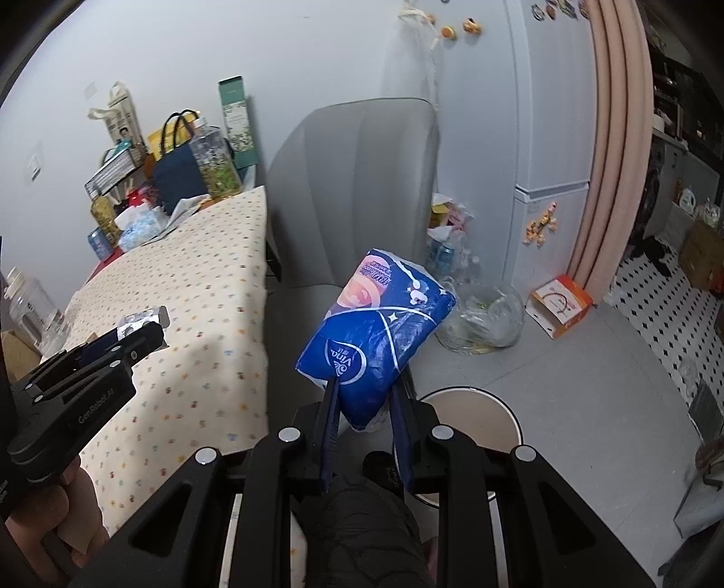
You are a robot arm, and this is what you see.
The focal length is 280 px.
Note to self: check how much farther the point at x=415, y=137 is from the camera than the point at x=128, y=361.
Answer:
9.7 inches
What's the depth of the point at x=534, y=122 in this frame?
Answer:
20.6 inches
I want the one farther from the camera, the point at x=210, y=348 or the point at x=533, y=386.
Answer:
the point at x=533, y=386
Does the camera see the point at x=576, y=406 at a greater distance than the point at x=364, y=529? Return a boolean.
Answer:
true
